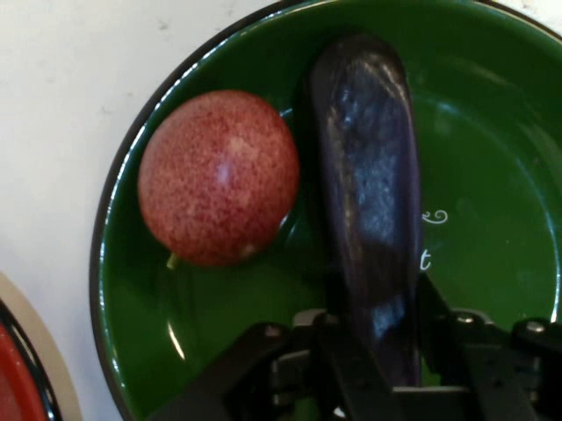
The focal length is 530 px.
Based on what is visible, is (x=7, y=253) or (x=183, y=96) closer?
(x=183, y=96)

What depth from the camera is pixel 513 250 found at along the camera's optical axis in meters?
0.23

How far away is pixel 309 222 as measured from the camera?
231mm

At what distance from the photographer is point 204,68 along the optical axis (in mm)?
210

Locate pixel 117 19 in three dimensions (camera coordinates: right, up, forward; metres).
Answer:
(-0.076, 0.088, 0.247)

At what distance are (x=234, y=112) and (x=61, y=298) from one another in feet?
0.39

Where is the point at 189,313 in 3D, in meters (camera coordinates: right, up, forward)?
(-0.039, -0.044, 0.226)

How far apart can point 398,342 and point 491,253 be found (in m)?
0.08

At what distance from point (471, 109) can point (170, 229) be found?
13.9cm

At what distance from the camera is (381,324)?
6.68 inches

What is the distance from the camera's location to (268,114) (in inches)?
7.48

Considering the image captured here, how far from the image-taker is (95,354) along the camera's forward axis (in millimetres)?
229

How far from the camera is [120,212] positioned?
0.681ft

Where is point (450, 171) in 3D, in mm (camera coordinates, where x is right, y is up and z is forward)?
(73, 17, 230)

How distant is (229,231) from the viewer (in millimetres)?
181

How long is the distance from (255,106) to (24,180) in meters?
0.12

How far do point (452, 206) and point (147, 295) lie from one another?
0.13 m

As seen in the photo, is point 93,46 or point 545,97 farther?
point 93,46

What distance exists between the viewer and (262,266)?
0.23 meters

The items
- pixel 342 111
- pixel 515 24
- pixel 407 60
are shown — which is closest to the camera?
pixel 342 111

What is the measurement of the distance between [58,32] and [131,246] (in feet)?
0.36

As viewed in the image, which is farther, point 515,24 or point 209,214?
point 515,24

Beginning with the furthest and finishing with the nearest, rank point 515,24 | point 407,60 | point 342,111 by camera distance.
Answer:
point 407,60, point 515,24, point 342,111
